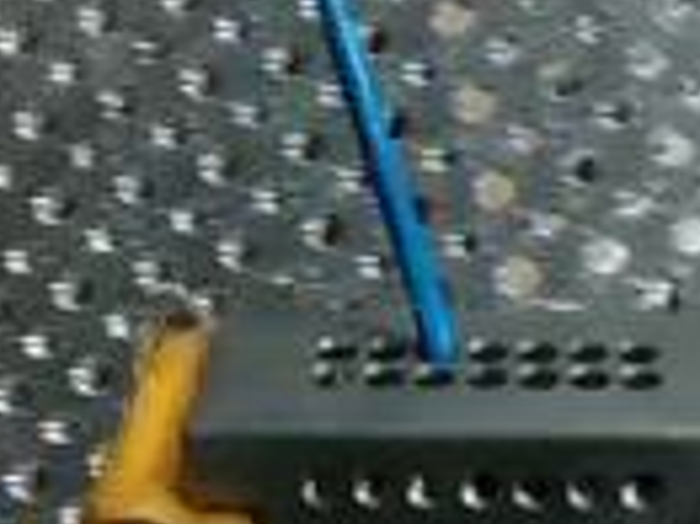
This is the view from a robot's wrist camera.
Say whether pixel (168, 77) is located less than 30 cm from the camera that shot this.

no

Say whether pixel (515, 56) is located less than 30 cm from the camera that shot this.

no

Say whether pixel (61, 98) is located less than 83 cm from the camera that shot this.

yes

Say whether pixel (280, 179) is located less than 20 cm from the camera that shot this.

no

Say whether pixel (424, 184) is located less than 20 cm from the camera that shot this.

no

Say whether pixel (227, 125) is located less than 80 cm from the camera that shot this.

yes

